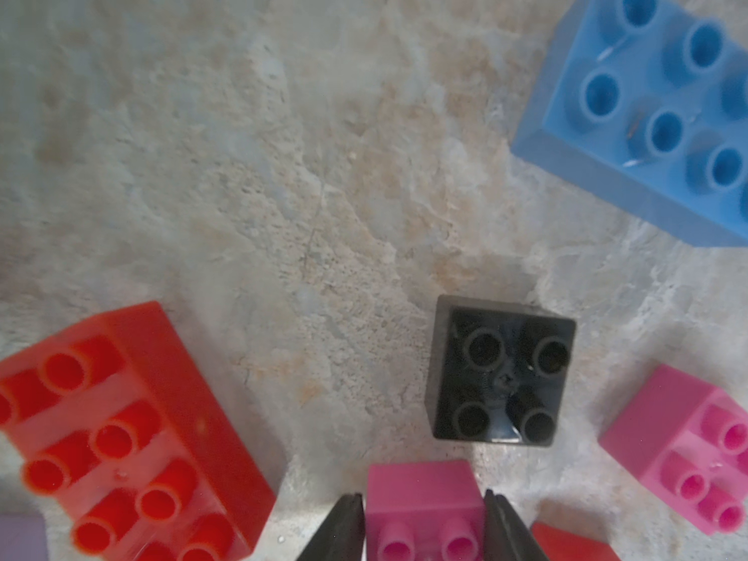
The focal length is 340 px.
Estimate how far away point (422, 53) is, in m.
0.076
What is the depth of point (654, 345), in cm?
9.7
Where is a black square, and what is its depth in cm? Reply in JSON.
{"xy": [499, 345], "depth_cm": 7.6}
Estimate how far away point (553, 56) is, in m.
0.074
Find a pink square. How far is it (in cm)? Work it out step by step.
Position in the image: (425, 505)
Endpoints: (366, 531), (483, 531)
Size in pixels = 483 - 366 = 117 px
Actual size ~ 2.8 cm
Distance from the camera = focal length * actual size / size in pixels = 340 * 2.8 / 117 = 8.1 cm
